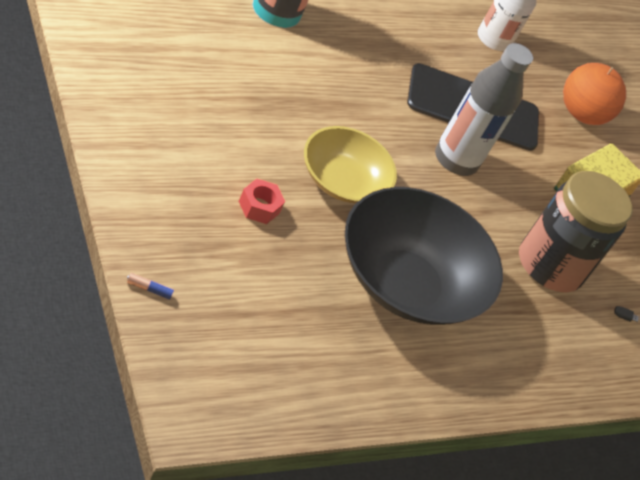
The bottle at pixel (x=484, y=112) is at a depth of 151 cm.
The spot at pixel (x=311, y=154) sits 150 cm from the camera.
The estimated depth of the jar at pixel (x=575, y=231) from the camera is 144 cm.
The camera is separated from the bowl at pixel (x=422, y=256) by 148 cm.
